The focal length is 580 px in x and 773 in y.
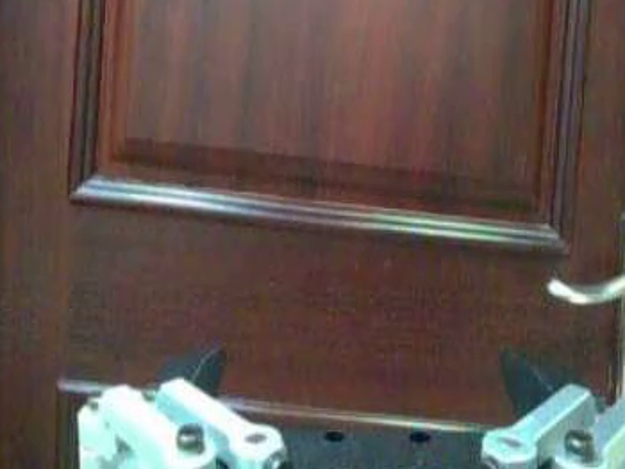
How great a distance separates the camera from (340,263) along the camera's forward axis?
51.7 centimetres

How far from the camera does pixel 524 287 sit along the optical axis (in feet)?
1.686

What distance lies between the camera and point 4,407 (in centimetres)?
53.5

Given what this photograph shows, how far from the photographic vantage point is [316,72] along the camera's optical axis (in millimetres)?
506

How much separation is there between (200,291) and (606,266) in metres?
0.361

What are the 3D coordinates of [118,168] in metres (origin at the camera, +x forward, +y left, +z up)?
(0.519, 0.171, 0.045)

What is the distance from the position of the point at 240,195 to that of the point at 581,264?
30.7 centimetres

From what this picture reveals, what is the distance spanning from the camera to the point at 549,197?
508 mm

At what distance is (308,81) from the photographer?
507mm

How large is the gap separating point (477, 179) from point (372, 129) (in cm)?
9.9

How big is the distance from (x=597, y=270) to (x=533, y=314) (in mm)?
65

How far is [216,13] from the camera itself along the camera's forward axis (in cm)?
50.5

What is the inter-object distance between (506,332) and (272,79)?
26.7 cm

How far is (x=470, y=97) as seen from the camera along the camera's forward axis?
1.652 feet

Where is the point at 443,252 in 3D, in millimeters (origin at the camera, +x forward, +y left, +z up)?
(514, -117, -11)

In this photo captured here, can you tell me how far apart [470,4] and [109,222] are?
0.349m

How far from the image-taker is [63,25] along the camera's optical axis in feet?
1.665

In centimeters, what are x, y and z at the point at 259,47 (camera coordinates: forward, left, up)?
(50.6, 4.6, 12.4)
